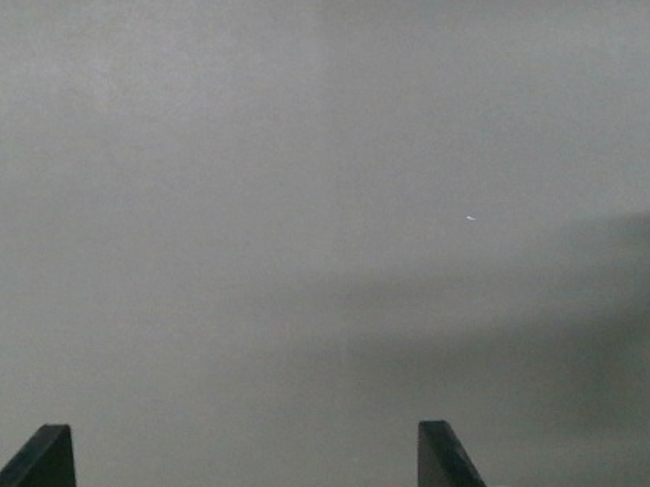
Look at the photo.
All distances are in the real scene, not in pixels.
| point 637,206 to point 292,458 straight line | 44.2 centimetres |
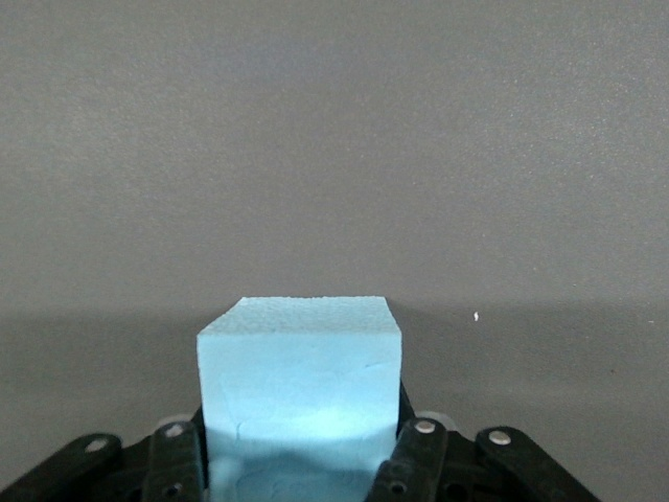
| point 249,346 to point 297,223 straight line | 6.5 centimetres |
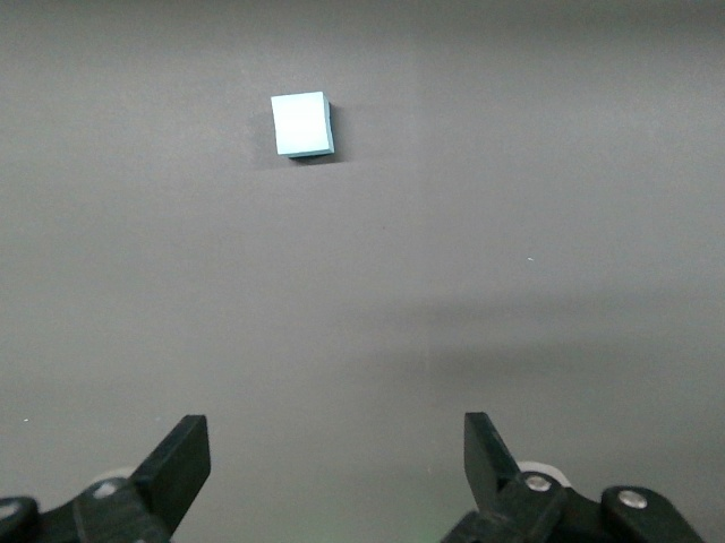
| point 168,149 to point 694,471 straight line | 83.6 centimetres |
